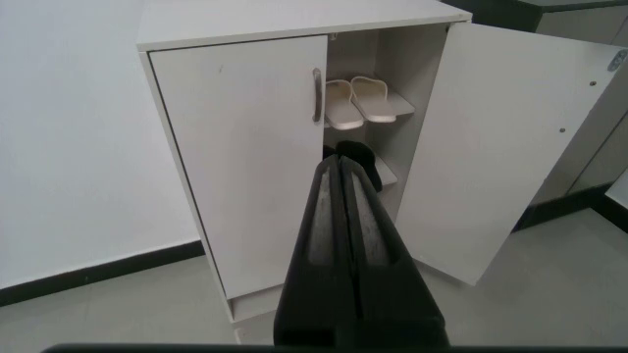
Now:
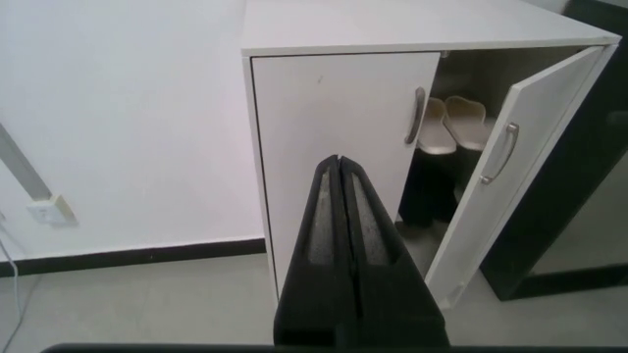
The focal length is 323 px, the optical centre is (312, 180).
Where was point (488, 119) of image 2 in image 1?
[390, 94]
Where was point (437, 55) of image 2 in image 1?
[325, 38]
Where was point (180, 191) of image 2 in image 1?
[108, 203]
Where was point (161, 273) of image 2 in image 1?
[101, 292]
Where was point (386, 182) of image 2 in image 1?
[304, 161]
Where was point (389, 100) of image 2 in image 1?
[290, 83]
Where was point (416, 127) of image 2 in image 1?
[320, 106]
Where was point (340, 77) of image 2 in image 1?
[240, 65]
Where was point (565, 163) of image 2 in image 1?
hidden
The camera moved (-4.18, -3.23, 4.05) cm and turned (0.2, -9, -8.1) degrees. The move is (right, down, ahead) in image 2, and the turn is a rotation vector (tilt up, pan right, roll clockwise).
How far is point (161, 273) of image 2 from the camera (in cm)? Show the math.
In image 1: (101, 292)
Lens distortion: small
Corrected for the turn = (101, 292) rotated by (-0.2, 9, 8.1) degrees = (155, 259)
Parallax in y = 259 - 273 = -14 px
Pixels from centre = 259 - 180 = 79 px
Depth = (focal length × move down - pixels from centre × move ahead) / parallax = (323 × (-3.23) - 79 × 4.05) / (-14) = (-1043.29 - 319.95) / (-14) = -1363.24 / (-14) = 97.4 cm
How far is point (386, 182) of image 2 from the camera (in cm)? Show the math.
In image 1: (304, 161)
Lens distortion: small
Corrected for the turn = (304, 161) rotated by (-0.2, 9, 8.1) degrees = (358, 165)
Parallax in x = 358 - 386 = -28 px
Pixels from centre = 358 - 312 = 46 px
Depth = (focal length × move right - pixels from centre × move ahead) / parallax = (323 × (-4.18) - 46 × 4.05) / (-28) = (-1350.14 - 186.3) / (-28) = -1536.44 / (-28) = 54.9 cm
